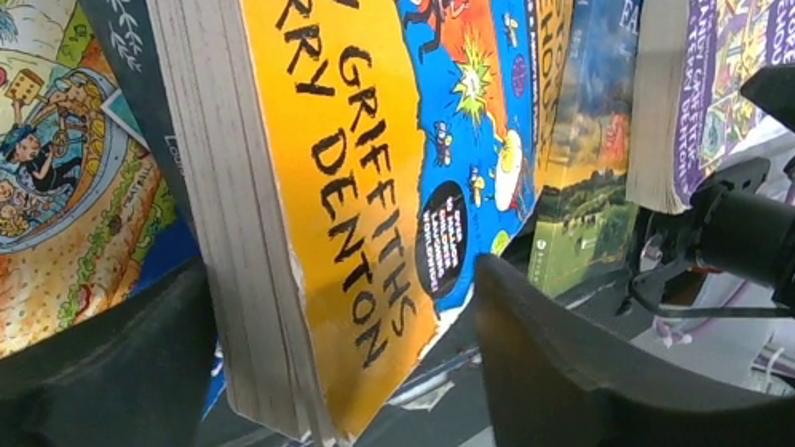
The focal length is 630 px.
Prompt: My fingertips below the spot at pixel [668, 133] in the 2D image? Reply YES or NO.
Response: YES

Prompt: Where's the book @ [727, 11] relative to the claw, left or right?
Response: right

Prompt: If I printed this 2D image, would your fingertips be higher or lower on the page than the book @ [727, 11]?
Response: lower

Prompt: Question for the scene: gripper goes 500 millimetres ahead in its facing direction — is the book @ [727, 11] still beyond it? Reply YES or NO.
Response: NO

